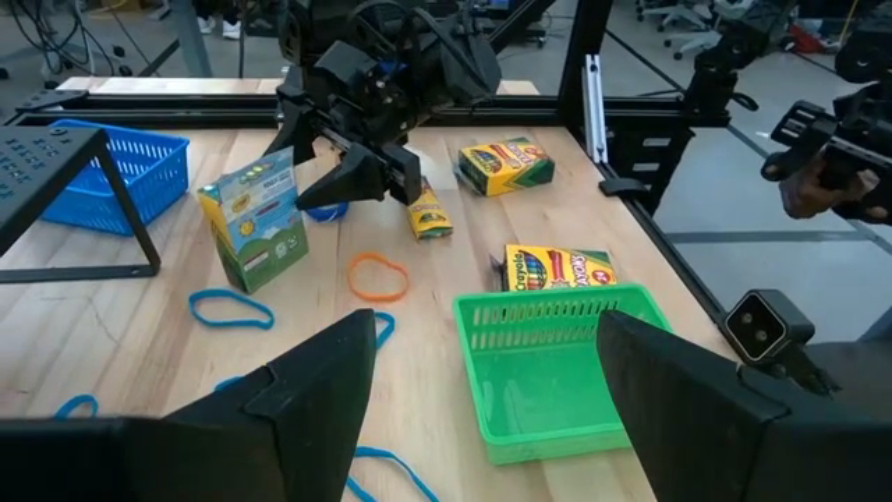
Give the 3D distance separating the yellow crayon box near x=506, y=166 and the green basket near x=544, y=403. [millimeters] 299mm
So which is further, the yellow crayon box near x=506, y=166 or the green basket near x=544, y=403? The yellow crayon box
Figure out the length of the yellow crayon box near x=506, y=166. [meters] 0.111m
